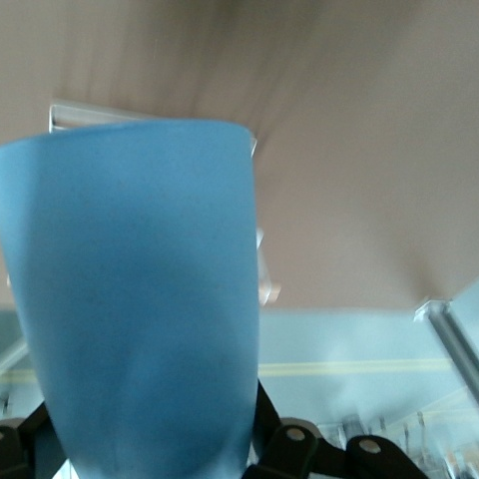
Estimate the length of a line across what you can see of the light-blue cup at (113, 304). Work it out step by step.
Physical span ≈ 6.5 cm
Edge pixels: (17, 311), (258, 295)
Span in pixels = √((258 - 17)² + (311 - 295)²) = 242 px
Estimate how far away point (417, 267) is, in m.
0.706
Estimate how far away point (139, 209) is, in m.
0.082
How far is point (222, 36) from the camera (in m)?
0.356
